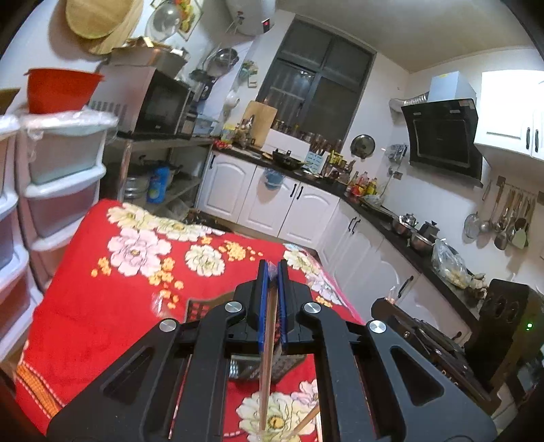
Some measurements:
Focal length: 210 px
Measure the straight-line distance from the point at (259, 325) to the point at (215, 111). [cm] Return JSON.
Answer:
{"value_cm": 212}
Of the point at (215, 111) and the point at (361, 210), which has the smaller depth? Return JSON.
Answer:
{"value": "point at (361, 210)"}
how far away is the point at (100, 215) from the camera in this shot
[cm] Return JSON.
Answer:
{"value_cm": 45}
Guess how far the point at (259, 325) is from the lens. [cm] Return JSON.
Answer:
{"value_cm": 7}
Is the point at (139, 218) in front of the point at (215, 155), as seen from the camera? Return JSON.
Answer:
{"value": true}
